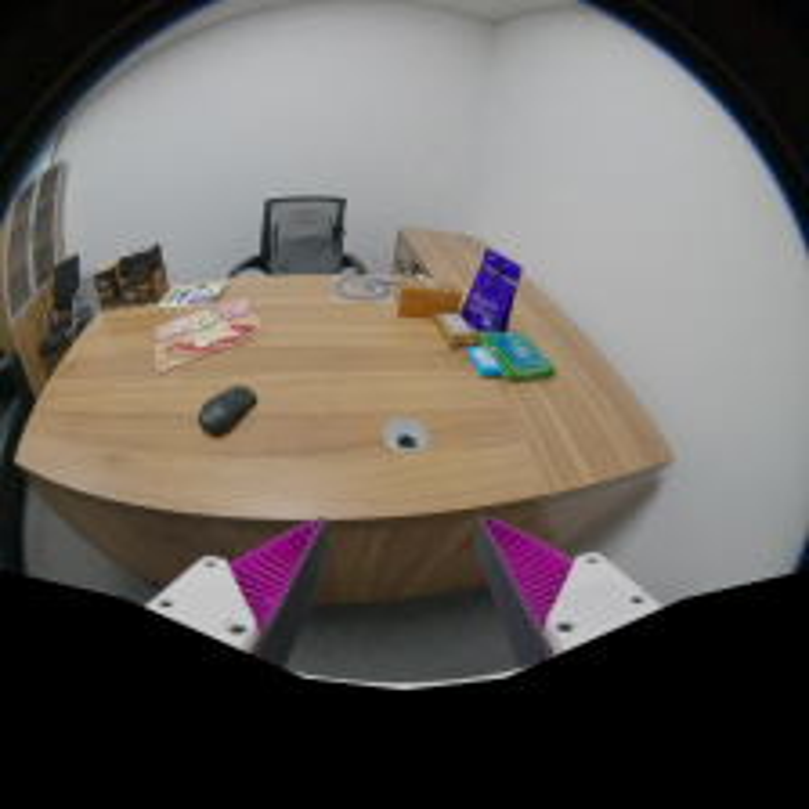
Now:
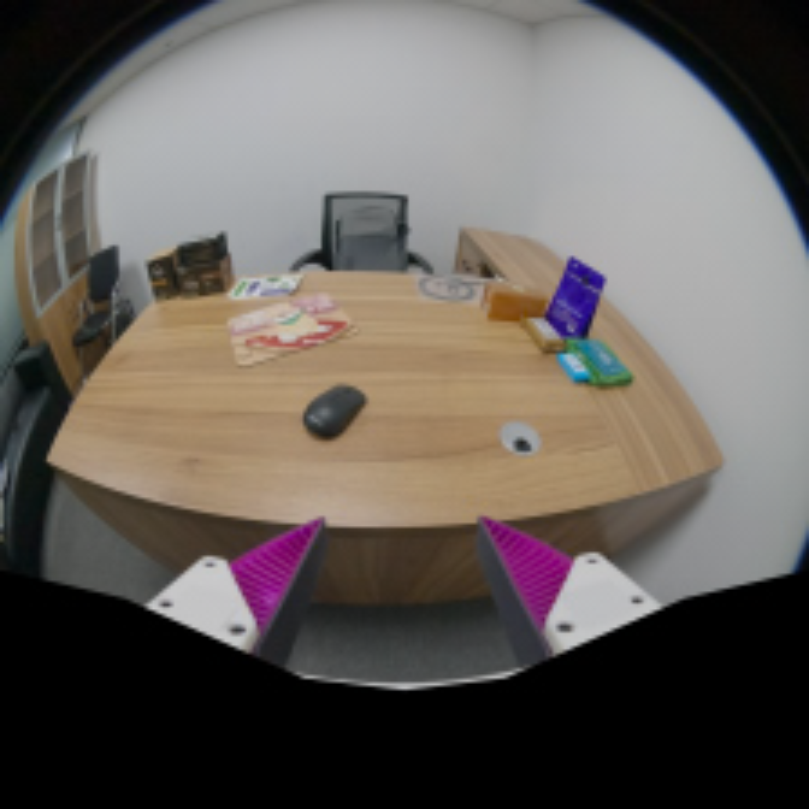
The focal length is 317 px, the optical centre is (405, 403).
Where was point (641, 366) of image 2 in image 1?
[570, 359]
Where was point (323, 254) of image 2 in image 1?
[262, 258]
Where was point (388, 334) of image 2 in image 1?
[292, 335]
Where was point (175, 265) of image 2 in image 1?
[117, 277]
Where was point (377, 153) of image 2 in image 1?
[321, 156]
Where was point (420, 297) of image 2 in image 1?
[334, 298]
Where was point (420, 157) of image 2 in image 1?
[364, 158]
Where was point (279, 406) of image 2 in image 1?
[184, 407]
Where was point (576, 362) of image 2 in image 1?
[485, 356]
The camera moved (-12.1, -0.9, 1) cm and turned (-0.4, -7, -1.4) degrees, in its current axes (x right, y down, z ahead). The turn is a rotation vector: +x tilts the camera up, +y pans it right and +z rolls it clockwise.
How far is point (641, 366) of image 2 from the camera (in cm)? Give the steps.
In image 1: (570, 359)
Lens distortion: too large to triangulate
Depth by eye ≈ 69.9 cm
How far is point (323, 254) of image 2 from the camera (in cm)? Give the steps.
In image 1: (262, 258)
Lens distortion: too large to triangulate
Depth by eye ≈ 142.6 cm
